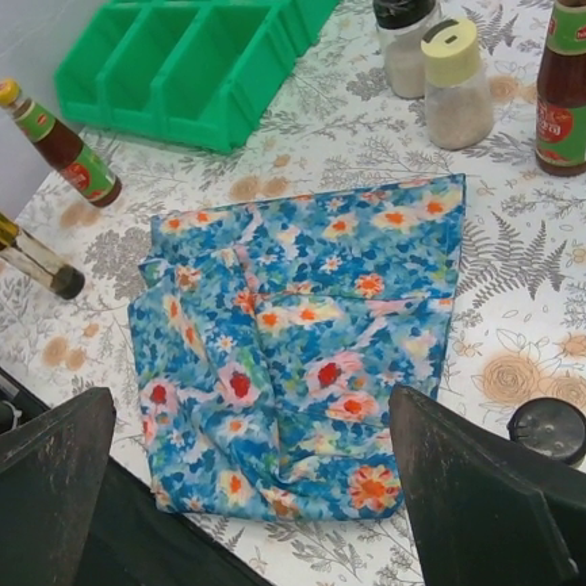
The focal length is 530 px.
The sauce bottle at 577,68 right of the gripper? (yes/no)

Yes.

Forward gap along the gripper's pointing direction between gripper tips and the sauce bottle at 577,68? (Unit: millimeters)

Approximately 308 mm.

